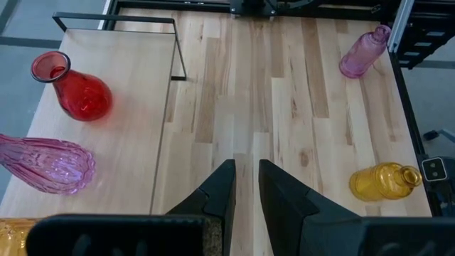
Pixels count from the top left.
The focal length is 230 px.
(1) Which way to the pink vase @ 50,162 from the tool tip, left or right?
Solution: left
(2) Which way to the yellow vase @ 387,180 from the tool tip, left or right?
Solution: right
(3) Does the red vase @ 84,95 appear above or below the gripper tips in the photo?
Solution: In the photo, the red vase @ 84,95 is above the gripper tips.
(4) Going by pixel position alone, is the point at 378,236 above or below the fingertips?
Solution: In the photo, the point at 378,236 is below the fingertips.
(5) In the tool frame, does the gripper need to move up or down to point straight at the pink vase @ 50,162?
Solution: Move the gripper down.
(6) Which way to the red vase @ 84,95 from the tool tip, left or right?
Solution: left
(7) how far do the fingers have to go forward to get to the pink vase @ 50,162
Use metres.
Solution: Close to 0.139 metres.
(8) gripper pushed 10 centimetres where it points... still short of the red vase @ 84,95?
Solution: yes
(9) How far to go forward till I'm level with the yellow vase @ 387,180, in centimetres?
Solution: 23.5 centimetres forward.
